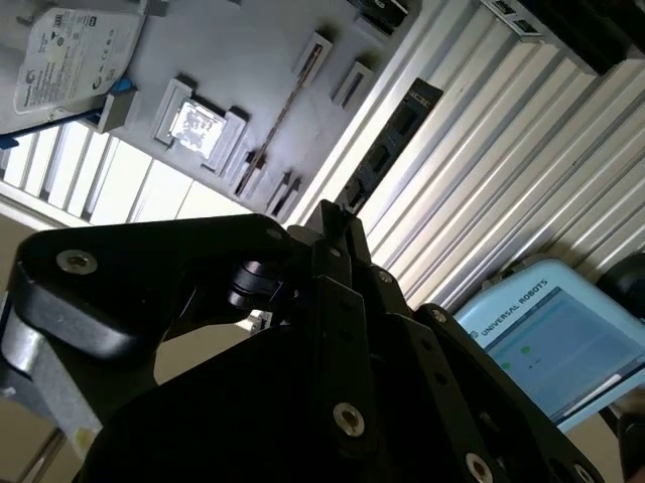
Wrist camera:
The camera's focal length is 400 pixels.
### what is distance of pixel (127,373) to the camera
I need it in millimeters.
70 mm

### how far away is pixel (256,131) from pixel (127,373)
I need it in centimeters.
28.6 cm

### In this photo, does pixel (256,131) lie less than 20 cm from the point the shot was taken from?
No

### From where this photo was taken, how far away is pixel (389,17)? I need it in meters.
0.232 m

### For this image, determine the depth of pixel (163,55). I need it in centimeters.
30.5 cm

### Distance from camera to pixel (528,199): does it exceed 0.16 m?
Yes

